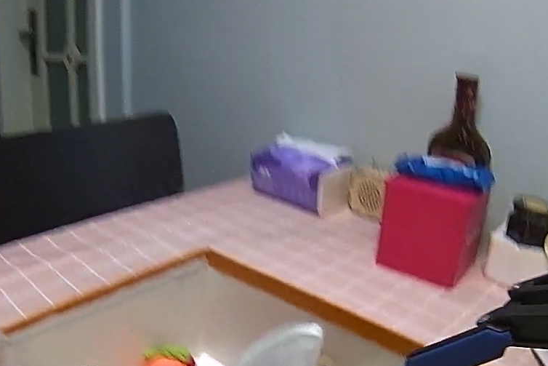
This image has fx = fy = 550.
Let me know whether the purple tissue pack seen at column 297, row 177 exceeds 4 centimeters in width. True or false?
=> True.
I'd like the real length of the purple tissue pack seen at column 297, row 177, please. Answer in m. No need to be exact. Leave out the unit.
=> 0.16
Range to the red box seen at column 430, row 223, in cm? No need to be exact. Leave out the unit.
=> 61
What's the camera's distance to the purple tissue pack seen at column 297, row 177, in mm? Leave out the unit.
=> 830
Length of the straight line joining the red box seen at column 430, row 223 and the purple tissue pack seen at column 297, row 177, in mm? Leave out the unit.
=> 268
